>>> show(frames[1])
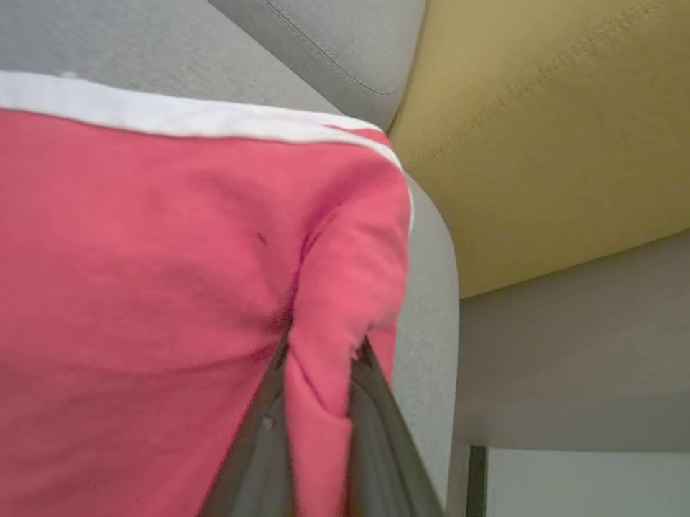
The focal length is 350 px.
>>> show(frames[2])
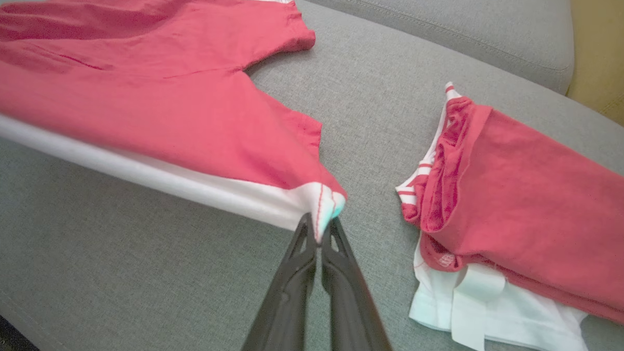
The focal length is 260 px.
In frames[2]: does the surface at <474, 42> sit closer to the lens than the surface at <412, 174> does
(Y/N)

N

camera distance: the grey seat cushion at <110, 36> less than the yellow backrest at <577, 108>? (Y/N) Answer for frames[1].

Y

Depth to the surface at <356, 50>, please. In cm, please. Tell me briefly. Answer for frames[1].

Looks like 44.6 centimetres.

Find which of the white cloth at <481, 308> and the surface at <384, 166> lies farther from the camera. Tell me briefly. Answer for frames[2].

The surface at <384, 166>.

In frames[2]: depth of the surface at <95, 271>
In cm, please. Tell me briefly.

17.3 centimetres or so.

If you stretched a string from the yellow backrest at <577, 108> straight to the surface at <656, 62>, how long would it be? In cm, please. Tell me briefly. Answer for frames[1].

I get 6.3 centimetres.

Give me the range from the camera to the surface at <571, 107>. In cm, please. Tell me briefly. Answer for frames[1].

35.7 centimetres from the camera.

